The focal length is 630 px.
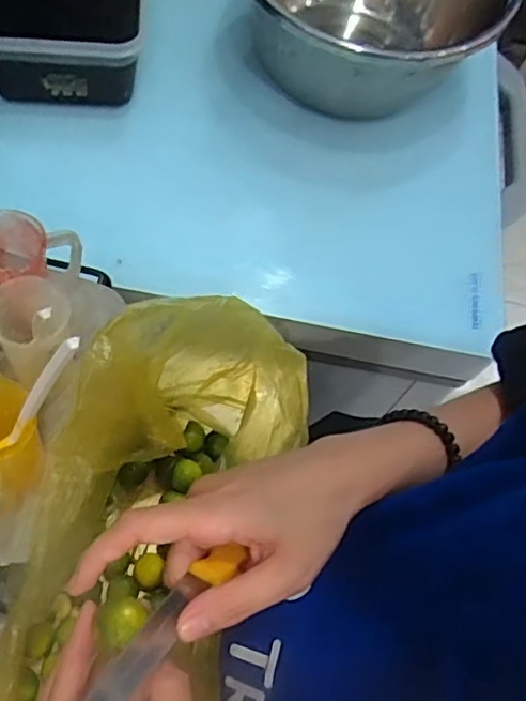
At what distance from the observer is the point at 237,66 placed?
73.3 cm

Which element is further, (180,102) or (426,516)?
(180,102)

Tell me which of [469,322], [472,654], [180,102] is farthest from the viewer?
[180,102]

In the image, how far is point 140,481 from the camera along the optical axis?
1.747 ft

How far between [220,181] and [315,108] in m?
0.132

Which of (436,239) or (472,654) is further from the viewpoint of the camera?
(436,239)

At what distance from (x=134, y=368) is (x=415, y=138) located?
427mm

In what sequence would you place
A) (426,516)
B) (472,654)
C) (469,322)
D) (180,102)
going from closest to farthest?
(472,654)
(426,516)
(469,322)
(180,102)

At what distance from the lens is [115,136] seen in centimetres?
64.7

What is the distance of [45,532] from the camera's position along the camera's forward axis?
34.5cm

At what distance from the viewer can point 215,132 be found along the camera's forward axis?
0.674 m

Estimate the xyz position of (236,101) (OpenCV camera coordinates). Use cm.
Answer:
(-3.5, -25.7, 70.2)

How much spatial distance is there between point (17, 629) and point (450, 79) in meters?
0.647

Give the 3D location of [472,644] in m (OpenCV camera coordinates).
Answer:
(0.083, 0.122, 0.261)

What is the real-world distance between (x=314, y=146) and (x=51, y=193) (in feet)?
0.904

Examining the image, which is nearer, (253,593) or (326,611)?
(253,593)

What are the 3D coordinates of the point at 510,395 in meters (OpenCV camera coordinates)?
(0.136, 0.029, 0.383)

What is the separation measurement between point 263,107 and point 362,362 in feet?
0.956

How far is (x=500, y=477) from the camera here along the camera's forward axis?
28.4 centimetres

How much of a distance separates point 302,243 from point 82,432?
1.101ft

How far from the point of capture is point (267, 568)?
272 mm

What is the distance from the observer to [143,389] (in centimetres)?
44.5

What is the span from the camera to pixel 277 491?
0.947ft
